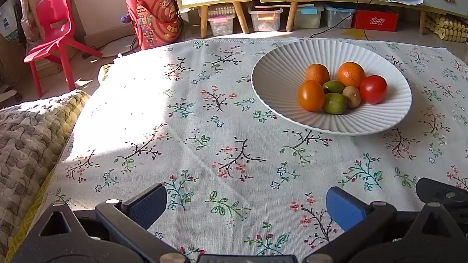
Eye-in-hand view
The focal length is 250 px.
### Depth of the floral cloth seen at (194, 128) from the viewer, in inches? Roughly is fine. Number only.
12

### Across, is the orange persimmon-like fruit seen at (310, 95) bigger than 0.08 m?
no

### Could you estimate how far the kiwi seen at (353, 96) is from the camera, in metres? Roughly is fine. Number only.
0.29

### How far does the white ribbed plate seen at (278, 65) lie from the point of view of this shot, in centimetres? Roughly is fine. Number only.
35

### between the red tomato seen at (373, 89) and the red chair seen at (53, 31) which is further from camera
red chair

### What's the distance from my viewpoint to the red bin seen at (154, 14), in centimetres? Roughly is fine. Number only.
110

